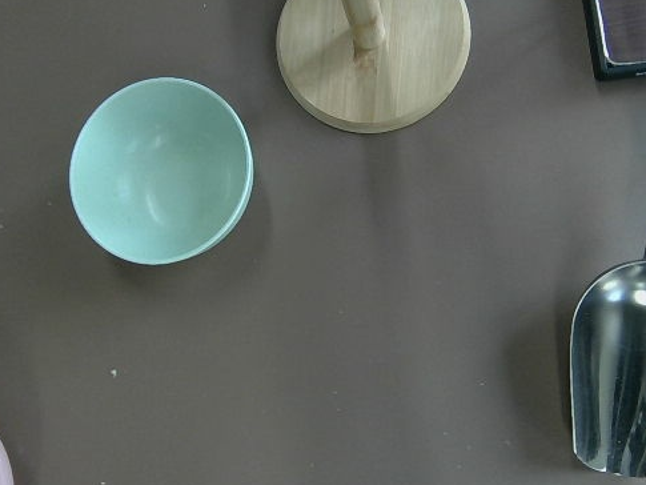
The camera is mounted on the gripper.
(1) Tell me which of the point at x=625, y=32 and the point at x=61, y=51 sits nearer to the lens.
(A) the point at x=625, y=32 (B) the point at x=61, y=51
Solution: (A) the point at x=625, y=32
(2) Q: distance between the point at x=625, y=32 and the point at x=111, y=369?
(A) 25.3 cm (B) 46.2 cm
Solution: (B) 46.2 cm
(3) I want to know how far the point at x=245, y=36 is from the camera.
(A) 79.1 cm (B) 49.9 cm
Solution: (B) 49.9 cm
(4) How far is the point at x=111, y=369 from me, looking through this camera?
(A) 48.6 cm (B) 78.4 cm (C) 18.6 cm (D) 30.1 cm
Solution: (A) 48.6 cm
